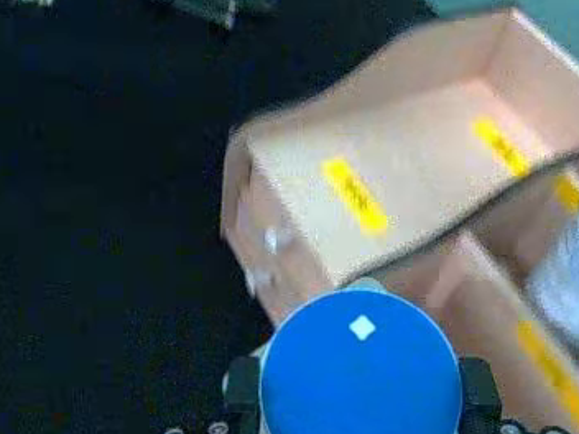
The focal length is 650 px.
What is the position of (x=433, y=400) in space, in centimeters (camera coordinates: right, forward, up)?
(3.4, 15.3, -4.3)

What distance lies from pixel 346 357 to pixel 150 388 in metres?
0.219

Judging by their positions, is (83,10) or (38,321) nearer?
(38,321)

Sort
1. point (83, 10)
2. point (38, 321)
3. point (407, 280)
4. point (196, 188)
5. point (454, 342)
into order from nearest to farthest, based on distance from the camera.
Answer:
point (407, 280), point (454, 342), point (38, 321), point (196, 188), point (83, 10)

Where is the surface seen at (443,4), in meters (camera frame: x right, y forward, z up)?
(0.149, 0.607, 0.206)

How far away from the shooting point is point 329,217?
1.081 ft

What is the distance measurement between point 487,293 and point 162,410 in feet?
0.577

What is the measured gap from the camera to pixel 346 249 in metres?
0.318

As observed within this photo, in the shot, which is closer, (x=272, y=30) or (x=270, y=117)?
(x=270, y=117)

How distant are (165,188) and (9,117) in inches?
4.90

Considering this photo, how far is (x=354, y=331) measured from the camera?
0.160m

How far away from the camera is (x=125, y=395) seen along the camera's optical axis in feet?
1.139

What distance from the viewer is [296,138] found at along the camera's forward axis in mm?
360

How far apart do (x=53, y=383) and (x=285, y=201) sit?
15.3cm

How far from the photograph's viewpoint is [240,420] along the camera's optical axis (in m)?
0.147

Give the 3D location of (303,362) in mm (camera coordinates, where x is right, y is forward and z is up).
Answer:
(4, 158, -35)

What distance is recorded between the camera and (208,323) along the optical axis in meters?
0.378

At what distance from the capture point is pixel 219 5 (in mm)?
371

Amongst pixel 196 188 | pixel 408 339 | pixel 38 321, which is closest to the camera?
pixel 408 339

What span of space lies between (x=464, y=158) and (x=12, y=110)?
310 millimetres

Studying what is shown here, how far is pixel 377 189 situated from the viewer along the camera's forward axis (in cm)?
34.4

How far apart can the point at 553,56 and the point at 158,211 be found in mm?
259

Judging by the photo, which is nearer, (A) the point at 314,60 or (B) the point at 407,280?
(B) the point at 407,280
